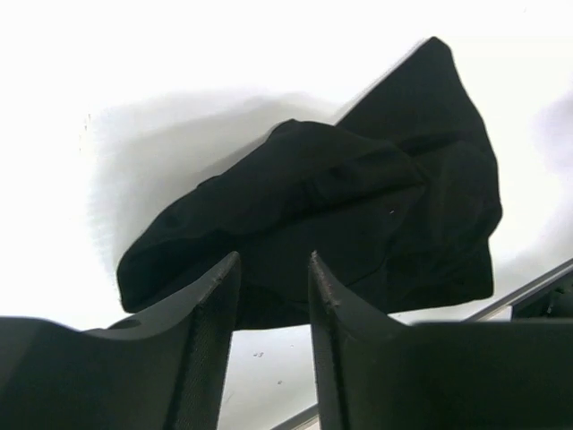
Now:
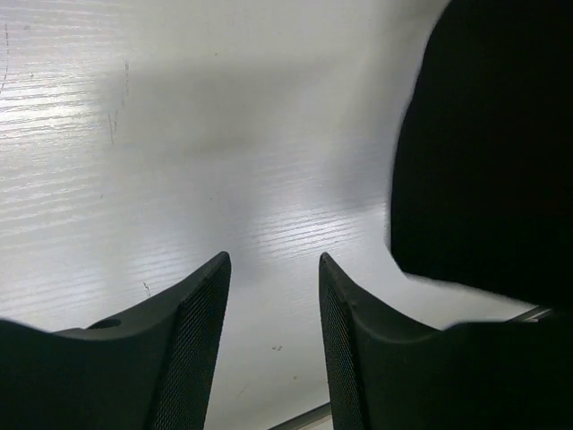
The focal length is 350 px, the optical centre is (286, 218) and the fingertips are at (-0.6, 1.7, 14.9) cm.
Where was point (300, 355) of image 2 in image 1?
[282, 360]
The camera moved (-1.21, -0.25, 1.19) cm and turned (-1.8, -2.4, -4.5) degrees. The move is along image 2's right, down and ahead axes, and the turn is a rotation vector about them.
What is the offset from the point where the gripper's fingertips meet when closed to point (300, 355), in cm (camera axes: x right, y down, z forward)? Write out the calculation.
In image 1: (282, 360)
Lens distortion: small
Corrected for the turn = (282, 360) rotated by (1.8, 2.4, 4.5) degrees = (286, 347)
Disparity in x = 286 - 300 = -14 px
Pixels from centre = 286 - 286 = 0 px
Depth = (focal length * move right - pixels from centre * move ahead) / disparity = (350 * (-1.21) - 0 * 1.19) / (-14) = (-423.5 - 0) / (-14) = -423.5 / (-14) = 30.2 cm
Right of the camera = (x - centre x) * depth / focal length = (300 - 286) * 30.2 / 350 = 1.2 cm
Down from the camera = (y - centre y) * depth / focal length = (355 - 218) * 30.2 / 350 = 11.8 cm
Offset = (right, down, depth) - fingertips = (1.2, 11.8, 30.2) - (-0.6, 1.7, 14.9) = (1.8, 10.1, 15.3) cm
Would closing now pinch that exact spot? no
